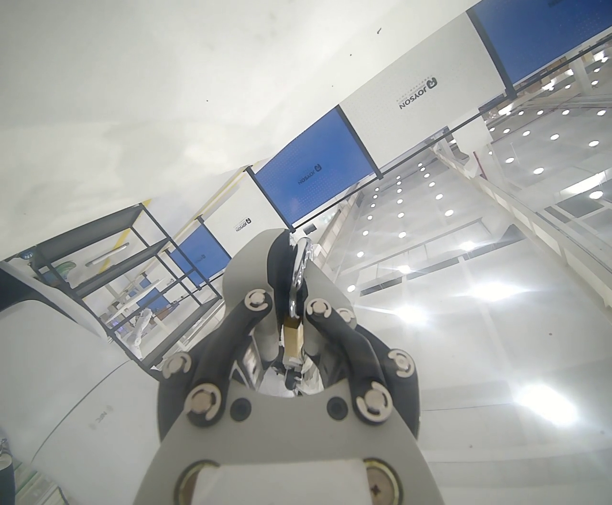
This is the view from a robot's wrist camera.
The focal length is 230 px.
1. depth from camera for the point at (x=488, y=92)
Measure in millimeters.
2036 millimeters
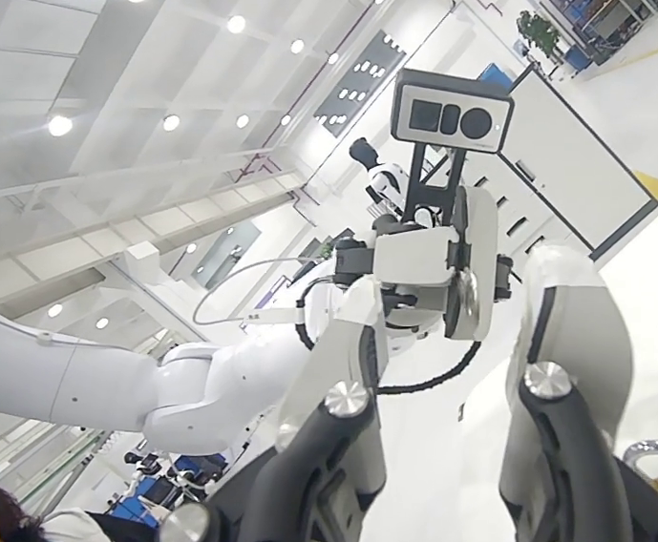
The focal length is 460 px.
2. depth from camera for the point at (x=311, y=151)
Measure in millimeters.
6382 millimeters
